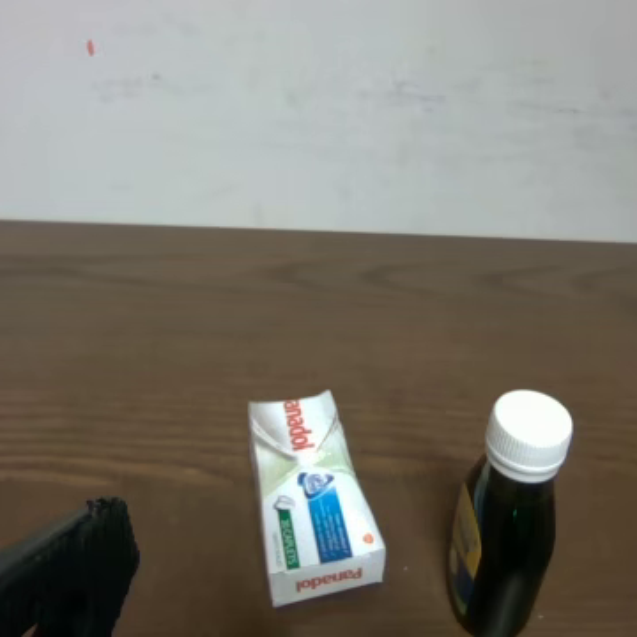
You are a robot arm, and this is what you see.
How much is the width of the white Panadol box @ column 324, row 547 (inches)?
1.8 inches
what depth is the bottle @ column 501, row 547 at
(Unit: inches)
8.7 inches
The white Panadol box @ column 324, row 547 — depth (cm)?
24.8 centimetres
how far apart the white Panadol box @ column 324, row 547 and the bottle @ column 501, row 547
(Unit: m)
0.077 metres
